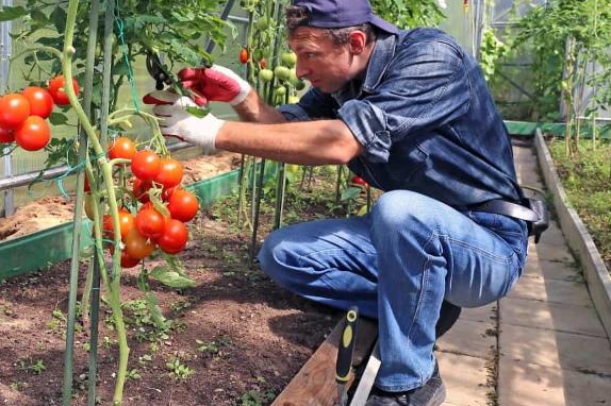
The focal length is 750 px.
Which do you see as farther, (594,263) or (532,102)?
(532,102)

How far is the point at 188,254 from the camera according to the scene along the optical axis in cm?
356

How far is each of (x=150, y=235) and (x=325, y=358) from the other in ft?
3.50

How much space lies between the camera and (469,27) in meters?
9.54

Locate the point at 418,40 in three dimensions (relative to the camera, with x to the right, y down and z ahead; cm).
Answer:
(36, -52, 243)

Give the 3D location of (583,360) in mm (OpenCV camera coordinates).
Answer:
(1071, 609, 2977)

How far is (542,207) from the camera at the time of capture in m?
2.79

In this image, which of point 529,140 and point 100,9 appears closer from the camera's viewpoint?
point 100,9

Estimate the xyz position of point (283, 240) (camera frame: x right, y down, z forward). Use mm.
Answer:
(-82, 141, 2821)

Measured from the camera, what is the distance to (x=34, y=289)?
2885 millimetres

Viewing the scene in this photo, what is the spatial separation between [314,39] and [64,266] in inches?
61.1

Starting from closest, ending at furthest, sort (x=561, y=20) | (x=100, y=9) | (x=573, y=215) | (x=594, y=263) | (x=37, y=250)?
(x=100, y=9)
(x=37, y=250)
(x=594, y=263)
(x=573, y=215)
(x=561, y=20)

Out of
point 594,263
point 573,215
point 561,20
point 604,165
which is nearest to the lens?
point 594,263

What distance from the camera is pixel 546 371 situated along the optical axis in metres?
2.87

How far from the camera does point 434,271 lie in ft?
7.74

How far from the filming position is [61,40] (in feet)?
5.82

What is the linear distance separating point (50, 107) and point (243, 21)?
4975 mm

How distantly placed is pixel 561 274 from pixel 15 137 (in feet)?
10.8

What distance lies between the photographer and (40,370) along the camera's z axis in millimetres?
2246

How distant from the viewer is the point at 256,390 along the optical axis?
2.32 meters

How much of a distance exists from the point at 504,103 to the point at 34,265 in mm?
10301

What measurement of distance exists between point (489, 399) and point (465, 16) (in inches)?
290

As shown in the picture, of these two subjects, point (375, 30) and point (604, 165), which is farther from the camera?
point (604, 165)
